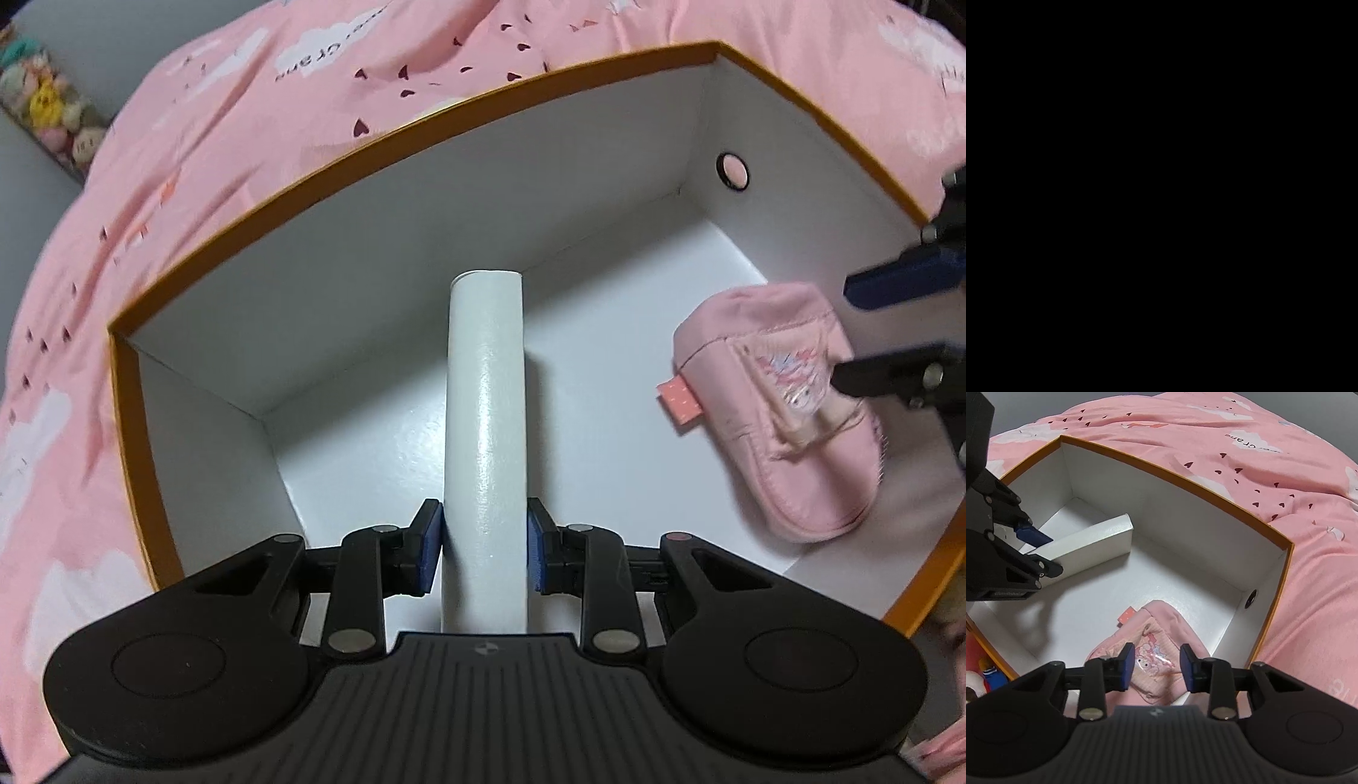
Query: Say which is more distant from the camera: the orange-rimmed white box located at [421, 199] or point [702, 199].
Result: point [702, 199]
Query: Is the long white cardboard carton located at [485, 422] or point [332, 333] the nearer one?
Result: long white cardboard carton located at [485, 422]
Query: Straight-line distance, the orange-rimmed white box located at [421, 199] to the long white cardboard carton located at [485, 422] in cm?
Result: 8.9
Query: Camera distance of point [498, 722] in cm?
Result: 4.3
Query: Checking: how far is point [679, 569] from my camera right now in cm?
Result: 7.8
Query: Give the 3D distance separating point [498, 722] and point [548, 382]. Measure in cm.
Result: 18.4
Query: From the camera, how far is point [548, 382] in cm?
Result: 21.8
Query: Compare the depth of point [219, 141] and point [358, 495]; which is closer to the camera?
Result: point [358, 495]
